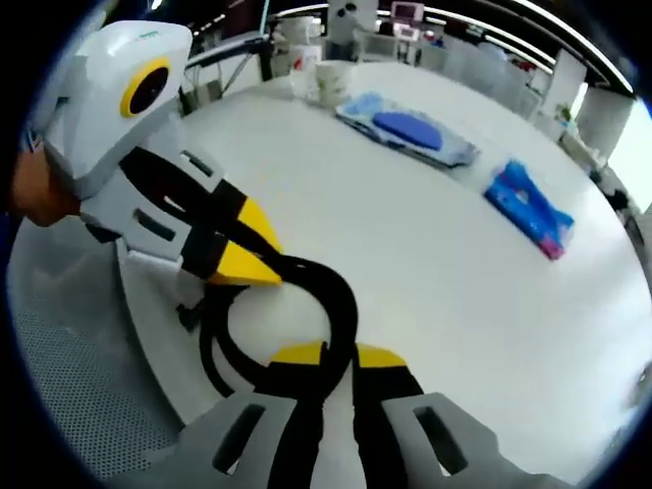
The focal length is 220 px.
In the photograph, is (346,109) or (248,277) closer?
(248,277)

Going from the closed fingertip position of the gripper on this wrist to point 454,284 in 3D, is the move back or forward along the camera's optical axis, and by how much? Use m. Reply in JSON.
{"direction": "forward", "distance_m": 0.024}

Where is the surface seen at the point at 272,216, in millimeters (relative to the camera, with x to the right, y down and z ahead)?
(-56, -28, 184)

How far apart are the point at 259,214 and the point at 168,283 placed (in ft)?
0.360

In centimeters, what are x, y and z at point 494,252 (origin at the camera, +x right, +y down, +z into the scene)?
(15.3, 0.4, 16.8)

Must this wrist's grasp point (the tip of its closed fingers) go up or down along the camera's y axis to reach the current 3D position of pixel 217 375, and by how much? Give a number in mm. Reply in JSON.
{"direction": "down", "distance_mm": 30}

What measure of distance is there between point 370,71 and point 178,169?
2.344 feet

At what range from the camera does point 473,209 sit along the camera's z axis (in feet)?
0.643

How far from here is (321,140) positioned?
0.252 metres

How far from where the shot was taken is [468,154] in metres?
0.223

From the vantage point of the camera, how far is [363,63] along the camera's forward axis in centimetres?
62.9

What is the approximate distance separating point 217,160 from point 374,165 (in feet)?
0.653

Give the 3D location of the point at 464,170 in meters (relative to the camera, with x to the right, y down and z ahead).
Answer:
(0.167, -0.101, 0.233)

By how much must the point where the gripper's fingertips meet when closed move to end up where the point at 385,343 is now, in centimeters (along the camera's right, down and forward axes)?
(2.1, 0.8, 0.2)

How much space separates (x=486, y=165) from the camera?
0.812 ft

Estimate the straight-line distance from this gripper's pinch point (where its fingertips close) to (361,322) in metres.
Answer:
0.013

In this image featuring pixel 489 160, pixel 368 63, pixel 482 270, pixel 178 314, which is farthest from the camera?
pixel 368 63

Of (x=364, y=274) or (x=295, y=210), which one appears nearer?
(x=364, y=274)

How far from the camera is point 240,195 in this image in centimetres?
12.6

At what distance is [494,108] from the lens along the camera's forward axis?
480 millimetres

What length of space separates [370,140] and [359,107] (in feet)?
0.297

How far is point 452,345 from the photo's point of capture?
0.414 ft

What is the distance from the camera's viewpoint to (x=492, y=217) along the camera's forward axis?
0.192 metres

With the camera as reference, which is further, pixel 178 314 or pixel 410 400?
pixel 178 314

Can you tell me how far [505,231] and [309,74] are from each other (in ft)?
1.314

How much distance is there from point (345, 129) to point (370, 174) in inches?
4.16

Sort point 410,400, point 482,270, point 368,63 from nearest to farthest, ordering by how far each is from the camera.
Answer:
point 410,400 < point 482,270 < point 368,63
